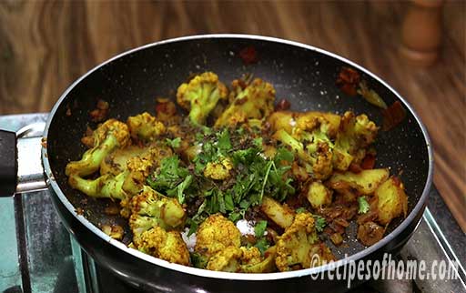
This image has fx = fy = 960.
closest to cam between the cooked vegetable dish and the pan rim?
the pan rim
What is the real-world size of the cauliflower floret at column 100, row 147 at its longest? Round it.
5cm
What's the z-distance of the cauliflower floret at column 100, row 147 from the camera? Round it.
64cm
